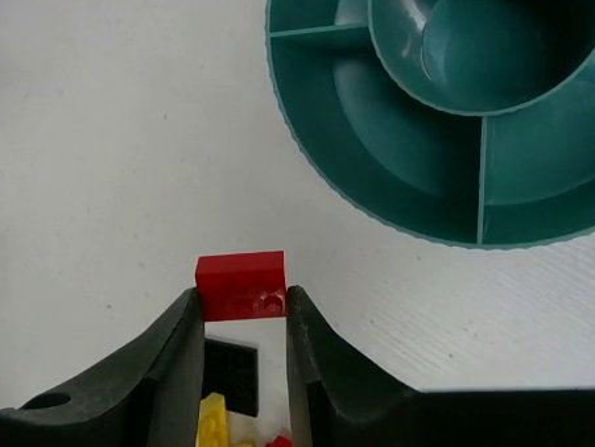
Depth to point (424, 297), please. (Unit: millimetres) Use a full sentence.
Looking through the camera, point (424, 297) is about 283 millimetres away.
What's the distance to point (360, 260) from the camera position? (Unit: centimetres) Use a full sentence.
From the lens, point (360, 260) is about 29.2 centimetres away.
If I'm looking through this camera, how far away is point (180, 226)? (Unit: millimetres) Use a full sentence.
In camera coordinates, point (180, 226) has a depth of 334 millimetres.
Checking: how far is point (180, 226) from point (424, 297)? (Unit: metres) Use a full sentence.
The distance from point (180, 226) to point (424, 297) is 0.157 metres.
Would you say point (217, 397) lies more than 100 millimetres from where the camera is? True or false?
True.
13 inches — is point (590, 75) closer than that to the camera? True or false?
True.
